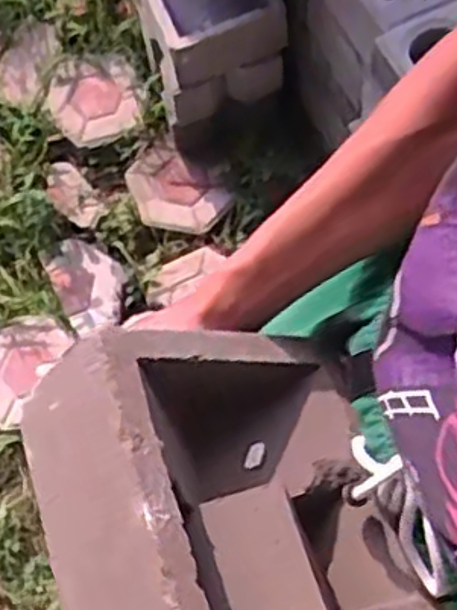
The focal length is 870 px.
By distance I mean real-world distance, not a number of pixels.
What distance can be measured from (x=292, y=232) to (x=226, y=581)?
211mm

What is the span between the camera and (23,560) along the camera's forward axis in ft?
4.664

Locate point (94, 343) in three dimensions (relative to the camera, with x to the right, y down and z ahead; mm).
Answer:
(-74, 21, 476)

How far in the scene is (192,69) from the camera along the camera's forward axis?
1.477 m

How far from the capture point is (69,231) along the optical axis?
1625 millimetres

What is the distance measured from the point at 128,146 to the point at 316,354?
120.4 centimetres

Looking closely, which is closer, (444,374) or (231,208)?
(444,374)

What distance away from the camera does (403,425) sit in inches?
16.99

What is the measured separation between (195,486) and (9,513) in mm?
995

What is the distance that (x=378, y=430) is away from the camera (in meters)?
0.522

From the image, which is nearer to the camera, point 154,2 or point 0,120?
point 154,2

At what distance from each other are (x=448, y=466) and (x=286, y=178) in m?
1.247

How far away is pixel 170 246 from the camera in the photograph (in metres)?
1.645

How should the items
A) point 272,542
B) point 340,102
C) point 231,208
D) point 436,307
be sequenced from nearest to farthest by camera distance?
point 436,307, point 272,542, point 340,102, point 231,208

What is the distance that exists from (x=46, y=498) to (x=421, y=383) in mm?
231

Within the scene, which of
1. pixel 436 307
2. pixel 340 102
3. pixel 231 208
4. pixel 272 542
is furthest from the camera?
pixel 231 208

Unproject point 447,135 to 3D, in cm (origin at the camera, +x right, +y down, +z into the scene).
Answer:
(11.9, -9.3, 49.6)

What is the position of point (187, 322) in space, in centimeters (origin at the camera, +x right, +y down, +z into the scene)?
(-2.6, 1.1, 55.2)

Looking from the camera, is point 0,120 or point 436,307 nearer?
point 436,307

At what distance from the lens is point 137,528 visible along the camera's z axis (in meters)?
0.433

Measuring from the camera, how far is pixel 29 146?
1.675 m

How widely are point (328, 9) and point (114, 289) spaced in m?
0.606

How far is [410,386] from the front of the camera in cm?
43.7
